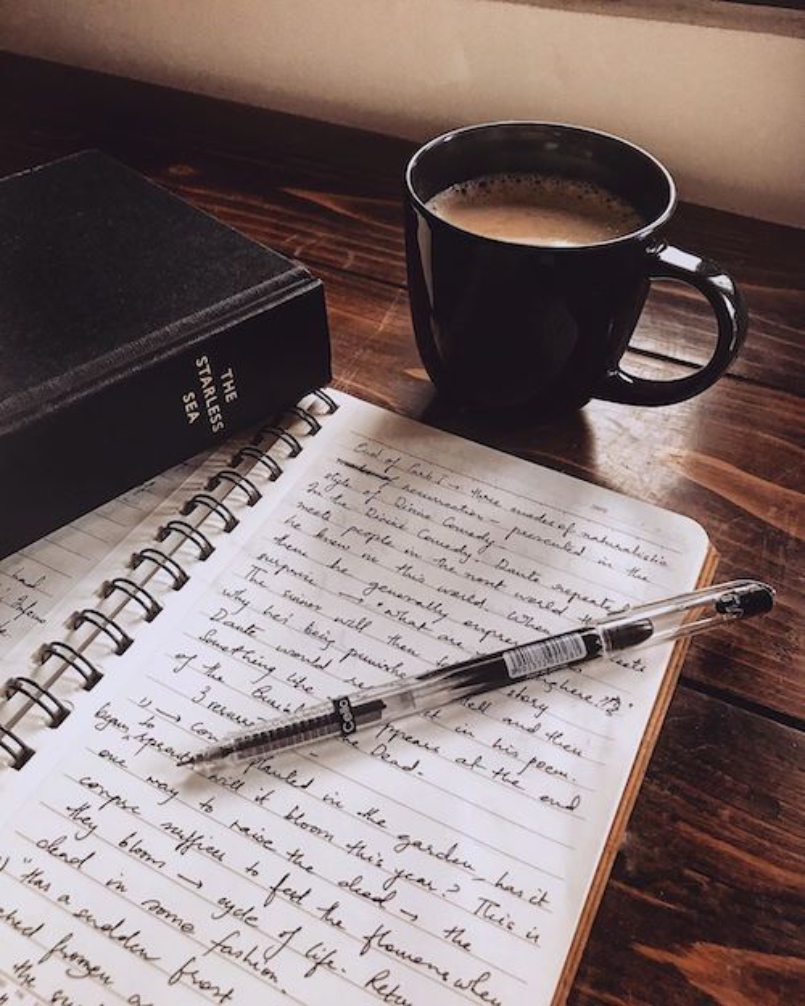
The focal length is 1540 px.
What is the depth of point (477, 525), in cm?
47.2
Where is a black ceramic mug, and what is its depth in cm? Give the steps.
Pixel: (548, 290)
Edges: (406, 203), (725, 367)
Apparent size = sqrt((725 - 406)^2 + (367 - 203)^2) = 359 px
True size: about 11.0 cm
Distance from the camera = focal length * true size / apparent size = 1540 * 11.0 / 359 = 47.2 cm
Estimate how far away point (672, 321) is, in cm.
56.0
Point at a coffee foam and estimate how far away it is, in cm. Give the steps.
Pixel: (536, 210)
Edges: (429, 202), (643, 219)
Apparent size = sqrt((643 - 429)^2 + (219 - 202)^2) = 215 px
True size: about 7.0 cm
Distance from the camera = focal length * true size / apparent size = 1540 * 7.0 / 215 = 50.1 cm
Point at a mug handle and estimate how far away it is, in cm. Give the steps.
Pixel: (725, 340)
Edges: (651, 404), (717, 264)
Apparent size = sqrt((717 - 651)^2 + (404 - 264)^2) = 155 px
True size: about 4.6 cm
Distance from the camera = focal length * true size / apparent size = 1540 * 4.6 / 155 = 45.7 cm
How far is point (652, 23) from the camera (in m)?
0.583
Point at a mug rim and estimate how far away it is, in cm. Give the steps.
Pixel: (535, 245)
Edges: (406, 171), (677, 200)
Apparent size = sqrt((677 - 406)^2 + (200 - 171)^2) = 273 px
True size: about 7.9 cm
Distance from the camera = focal length * true size / apparent size = 1540 * 7.9 / 273 = 44.6 cm
